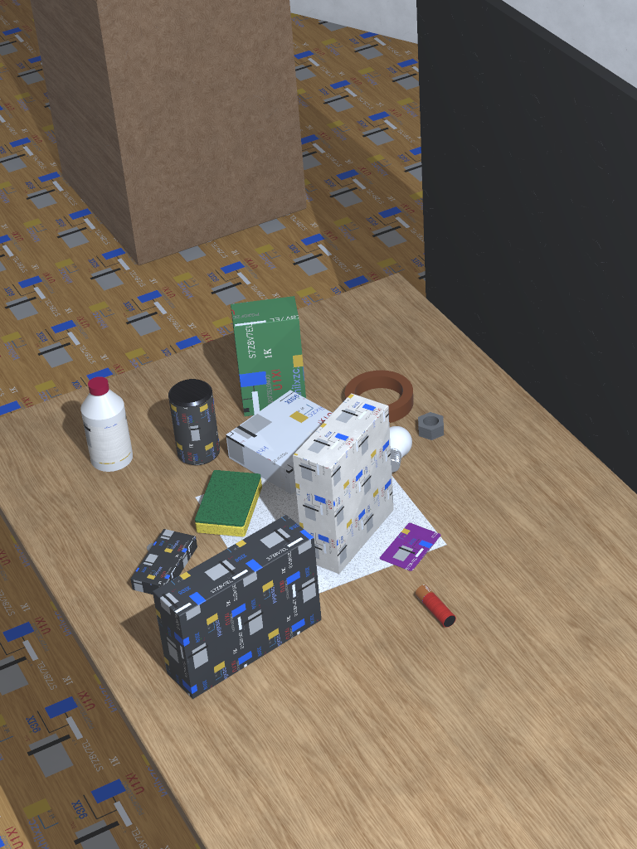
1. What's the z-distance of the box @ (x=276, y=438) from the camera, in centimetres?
257
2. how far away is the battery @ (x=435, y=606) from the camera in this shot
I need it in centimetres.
232
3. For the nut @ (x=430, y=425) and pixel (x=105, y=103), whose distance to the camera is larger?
pixel (x=105, y=103)
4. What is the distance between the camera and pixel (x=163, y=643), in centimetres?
223
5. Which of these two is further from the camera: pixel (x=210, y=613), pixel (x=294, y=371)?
pixel (x=294, y=371)
